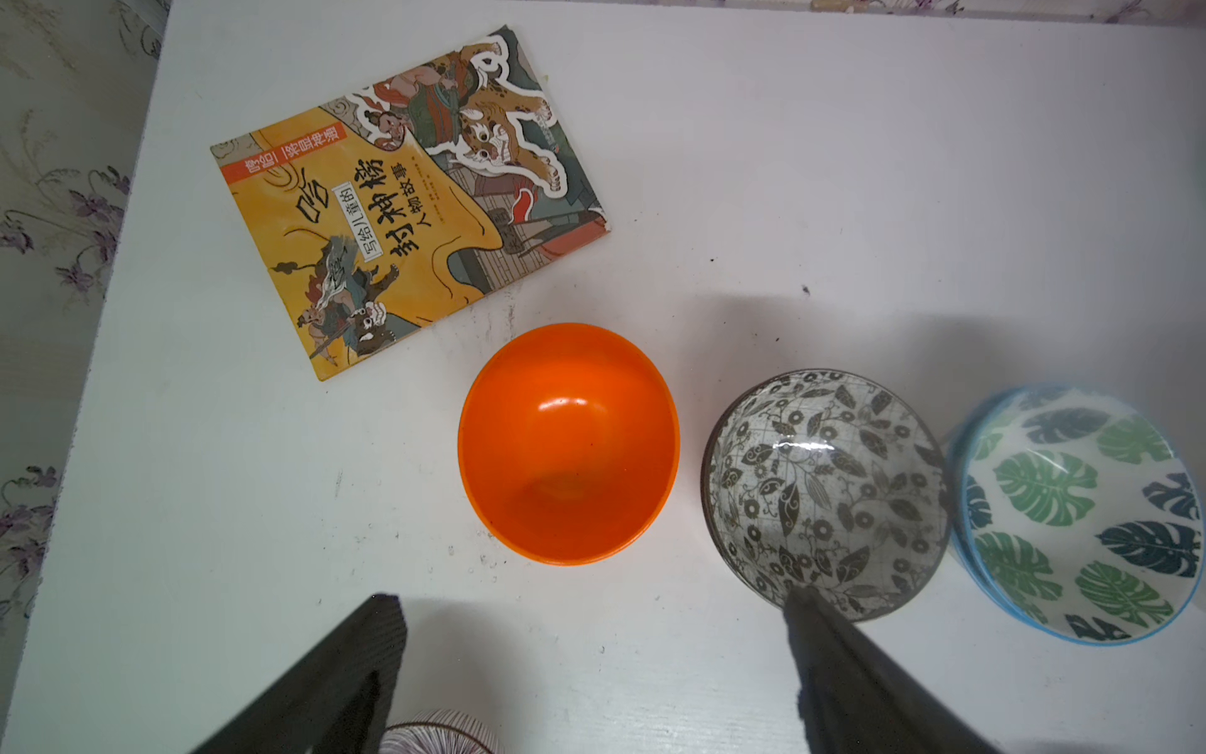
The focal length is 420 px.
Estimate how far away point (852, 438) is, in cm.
24.7
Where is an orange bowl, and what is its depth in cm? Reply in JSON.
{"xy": [567, 438], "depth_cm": 26.4}
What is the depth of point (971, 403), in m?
0.293
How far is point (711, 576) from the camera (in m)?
0.275
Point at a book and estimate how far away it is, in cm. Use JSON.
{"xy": [412, 195], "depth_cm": 30.8}
